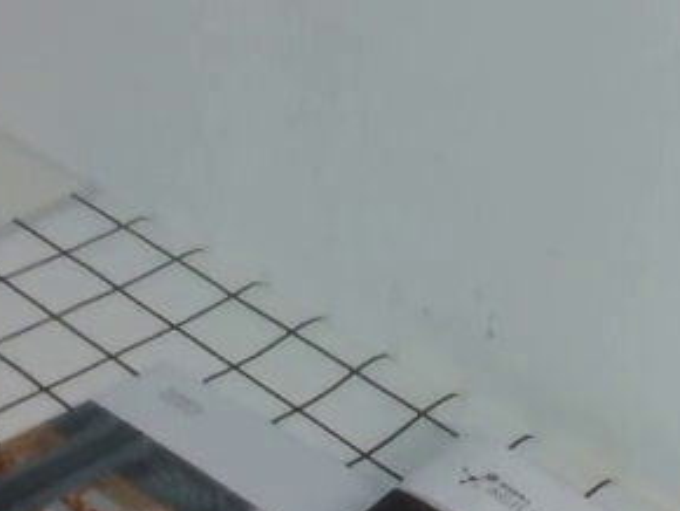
| range to point (570, 477) (meters) | 0.665 |
| point (465, 15) depth estimate (meters) | 0.623 |
| point (69, 488) z distance from camera (meters) | 0.649 |
| point (109, 38) range from camera (meters) | 0.817 |
| distance camera to point (64, 240) (meters) | 0.836 |
| depth reading for point (434, 120) (meters) | 0.661 |
